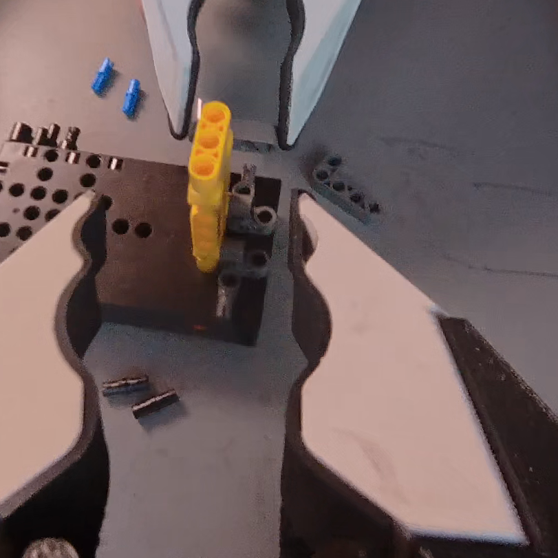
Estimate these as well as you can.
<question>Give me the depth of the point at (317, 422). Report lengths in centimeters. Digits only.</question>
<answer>7.8</answer>
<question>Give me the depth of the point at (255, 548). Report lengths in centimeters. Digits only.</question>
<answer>17.8</answer>
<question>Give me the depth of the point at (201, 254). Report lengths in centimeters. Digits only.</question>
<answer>17.2</answer>
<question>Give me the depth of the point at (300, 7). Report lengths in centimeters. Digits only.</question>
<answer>17.5</answer>
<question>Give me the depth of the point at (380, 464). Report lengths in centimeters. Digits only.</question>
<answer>7.3</answer>
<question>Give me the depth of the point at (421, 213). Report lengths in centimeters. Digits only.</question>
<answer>22.9</answer>
